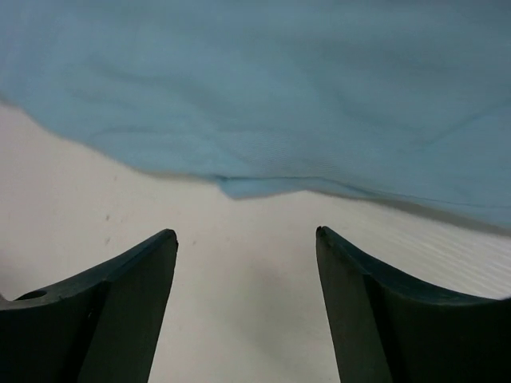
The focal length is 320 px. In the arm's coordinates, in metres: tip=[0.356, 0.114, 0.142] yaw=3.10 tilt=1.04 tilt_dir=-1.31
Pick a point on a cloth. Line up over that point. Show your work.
Cloth: at (366, 99)
Going straight down, the gripper lands at: (317, 229)
Offset right in the picture ~ 0.043 m
Offset up in the picture ~ 0.098 m
Picture right, in the arm's axes = (cos(yaw), sin(yaw)) = (cos(3.10), sin(3.10)) = (-0.999, 0.042)
Picture up, in the arm's axes = (-sin(yaw), cos(yaw)) = (-0.042, -0.999)
Move = offset right * picture right + offset up * picture up = 0.043 * (-0.999, 0.042) + 0.098 * (-0.042, -0.999) = (-0.047, -0.096) m
Goal = tip + move = (0.356, 0.114) + (-0.047, -0.096) = (0.309, 0.018) m
Distance to move = sqrt((-0.047)**2 + (-0.096)**2) = 0.107 m
Lined up already (within 0.02 m)? 0.107 >= 0.02, so no
